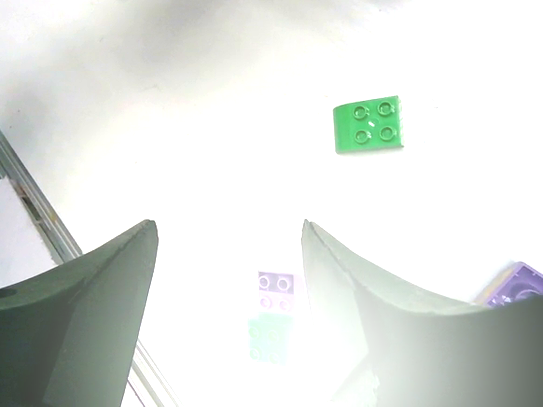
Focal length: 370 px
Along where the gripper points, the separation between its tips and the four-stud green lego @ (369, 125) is 10.2 cm.
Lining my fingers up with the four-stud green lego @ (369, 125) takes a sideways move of 8.8 cm right.
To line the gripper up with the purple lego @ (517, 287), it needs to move 15.8 cm right.
